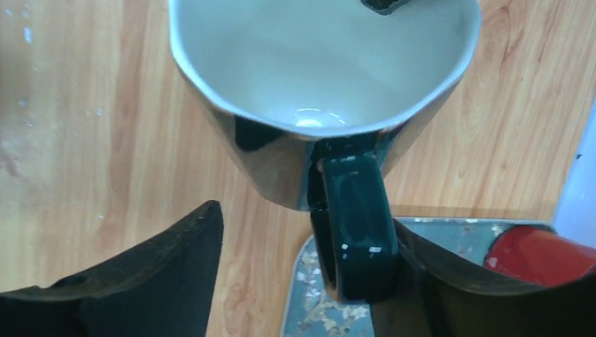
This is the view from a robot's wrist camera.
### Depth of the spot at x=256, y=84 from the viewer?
14.7 centimetres.

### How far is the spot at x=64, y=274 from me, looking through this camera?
24.8 centimetres.

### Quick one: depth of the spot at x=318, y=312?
32.9 centimetres.

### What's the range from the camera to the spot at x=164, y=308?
8.5 centimetres.

